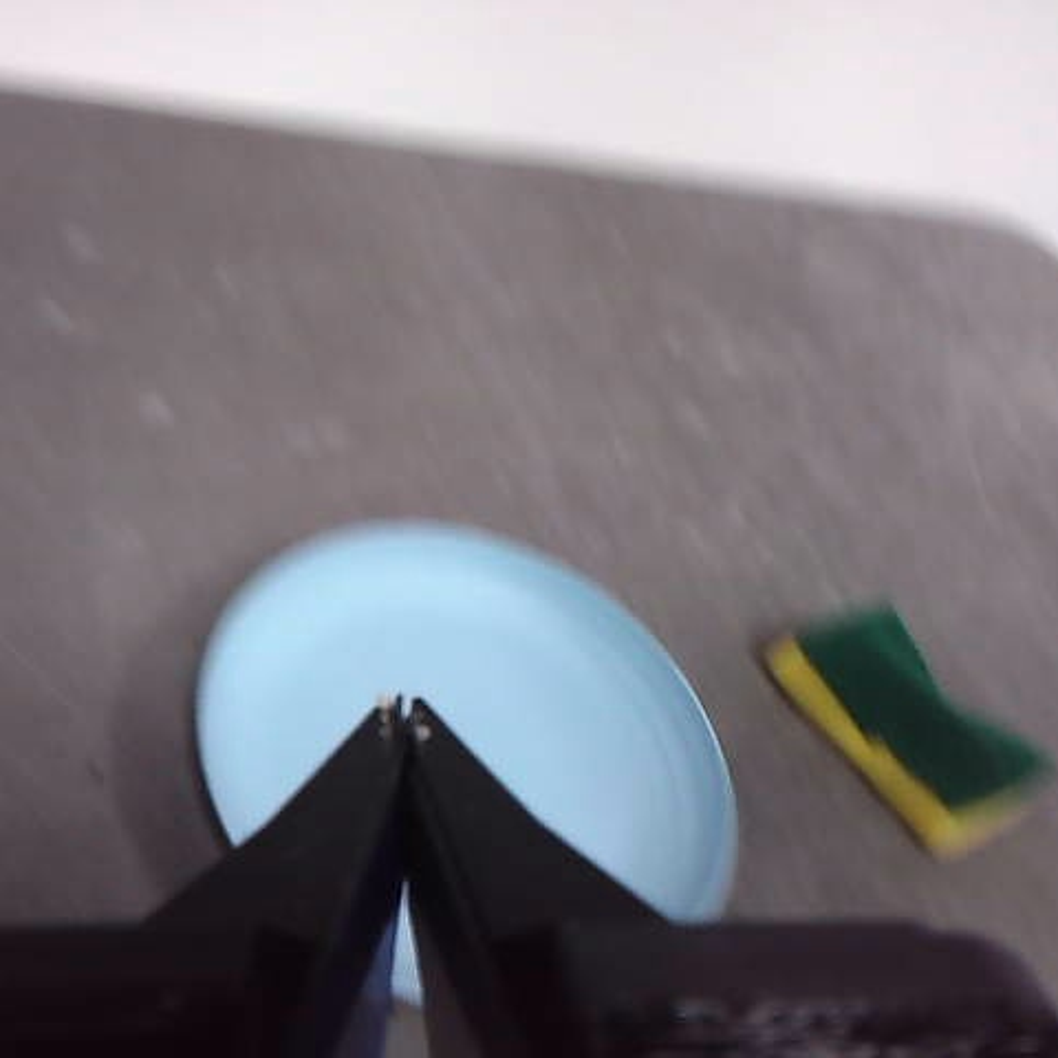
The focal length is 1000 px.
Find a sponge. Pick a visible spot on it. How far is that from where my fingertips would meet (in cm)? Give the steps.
Where the fingertips would meet: pixel (410, 770), depth ~ 12.3 cm
Sponge: pixel (907, 728), depth ~ 43.3 cm
Ahead = object depth - fingertip depth = 43.3 - 12.3 = 31.0 cm
Right of the fingertips ~ 21.6 cm
Down from the fingertips ~ 5.6 cm
Straight-line distance = sqrt(ahead**2 + right**2 + down**2) = sqrt(31.0**2 + 21.6**2 + 5.6**2) = 38.2 cm
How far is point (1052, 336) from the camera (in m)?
0.87
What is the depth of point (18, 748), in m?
0.34
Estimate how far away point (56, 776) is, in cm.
33.3
